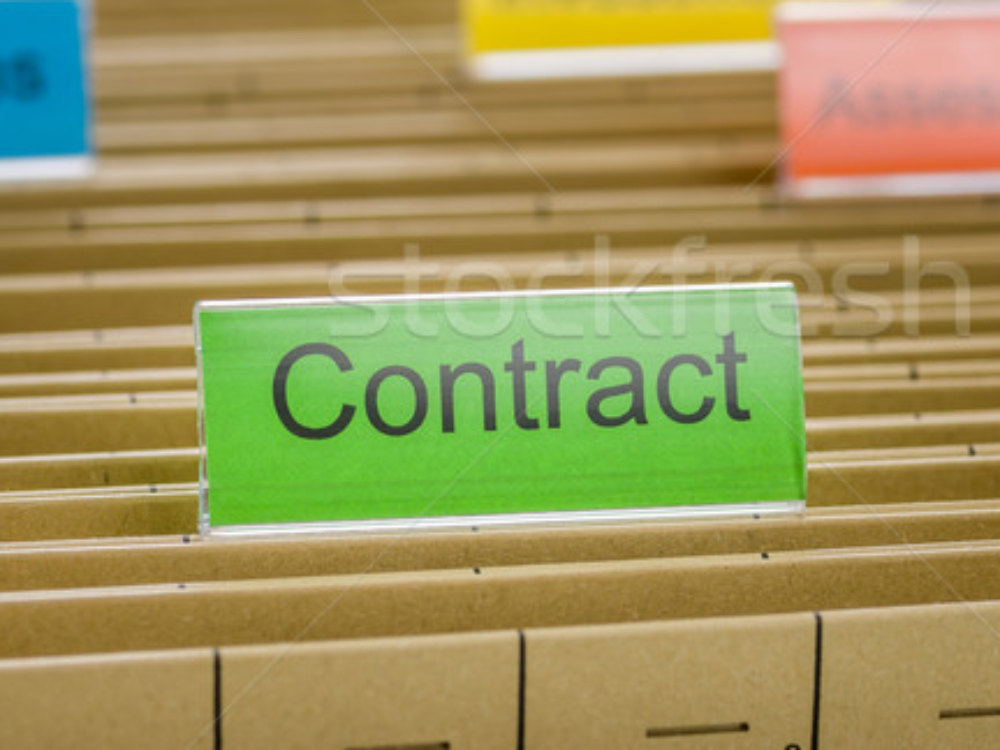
[request] real length of the green label tag at pixel <501, 406>, in m?
[reply] 0.056 m end to end.
